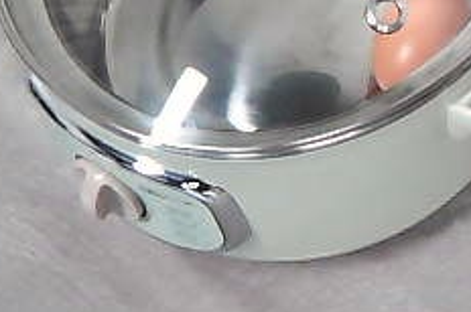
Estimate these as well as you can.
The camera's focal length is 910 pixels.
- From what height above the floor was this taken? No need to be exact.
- approx. 0.45 meters
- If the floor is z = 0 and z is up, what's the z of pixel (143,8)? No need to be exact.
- approx. 0.03 meters
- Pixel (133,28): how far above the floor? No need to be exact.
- approx. 0.03 meters
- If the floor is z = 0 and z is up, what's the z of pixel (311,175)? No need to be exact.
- approx. 0.11 meters
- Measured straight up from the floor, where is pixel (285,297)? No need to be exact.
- approx. 0.00 meters
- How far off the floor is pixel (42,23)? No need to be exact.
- approx. 0.12 meters
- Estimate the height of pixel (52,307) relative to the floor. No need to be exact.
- approx. 0.00 meters
